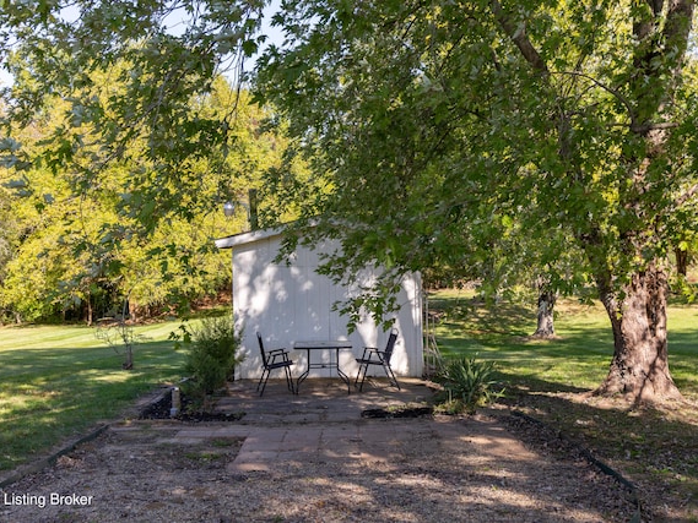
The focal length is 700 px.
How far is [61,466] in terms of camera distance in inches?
237

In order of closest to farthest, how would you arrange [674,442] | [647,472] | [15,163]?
[15,163] → [647,472] → [674,442]

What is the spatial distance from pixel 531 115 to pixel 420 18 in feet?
6.50

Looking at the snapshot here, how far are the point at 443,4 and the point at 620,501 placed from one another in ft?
12.3

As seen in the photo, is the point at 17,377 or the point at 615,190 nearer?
the point at 615,190

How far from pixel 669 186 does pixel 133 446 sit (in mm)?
5489

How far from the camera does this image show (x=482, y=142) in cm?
607

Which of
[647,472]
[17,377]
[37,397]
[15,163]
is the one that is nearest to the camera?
[15,163]

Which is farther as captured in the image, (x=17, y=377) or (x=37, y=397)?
(x=17, y=377)

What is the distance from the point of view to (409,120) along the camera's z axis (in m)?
6.44

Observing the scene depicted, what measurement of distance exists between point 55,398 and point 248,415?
3.57 metres

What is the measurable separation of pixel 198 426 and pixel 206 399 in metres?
1.18

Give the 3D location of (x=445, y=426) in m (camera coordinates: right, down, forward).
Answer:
(1.06, 1.81, 7.67)

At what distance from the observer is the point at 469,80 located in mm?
5870

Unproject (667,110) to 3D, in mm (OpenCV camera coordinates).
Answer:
(2870, -1357, 6316)

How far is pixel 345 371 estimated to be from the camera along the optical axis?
1207 centimetres

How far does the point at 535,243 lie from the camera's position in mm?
6493

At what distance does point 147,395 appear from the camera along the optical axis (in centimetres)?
1074

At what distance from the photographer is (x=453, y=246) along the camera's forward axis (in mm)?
4396

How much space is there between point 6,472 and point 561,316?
23.4 meters

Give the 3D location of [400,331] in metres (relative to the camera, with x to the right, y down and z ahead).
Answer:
(0.88, 1.19, 11.95)

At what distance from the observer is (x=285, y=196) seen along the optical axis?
9396 mm
